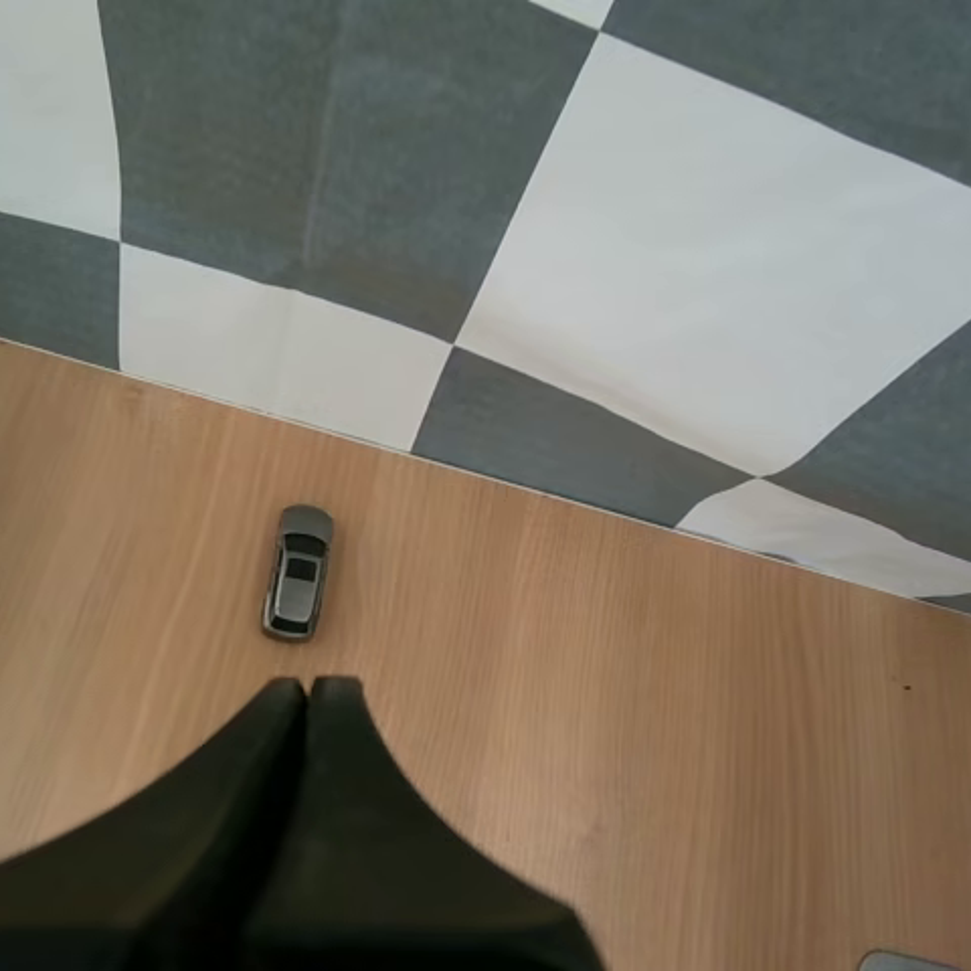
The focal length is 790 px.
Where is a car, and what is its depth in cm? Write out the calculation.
Location: (290, 611)
Endpoints: (285, 640), (311, 507)
Size in pixels = √((311 - 285)² + (640 - 507)²) = 136 px
True size ≈ 6.6 cm
Depth = focal length · true size / size in pixels = 790 · 6.6 / 136 = 38.3 cm
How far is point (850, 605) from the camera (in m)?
0.45
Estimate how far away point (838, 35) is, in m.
0.21
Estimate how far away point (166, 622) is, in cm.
36.8
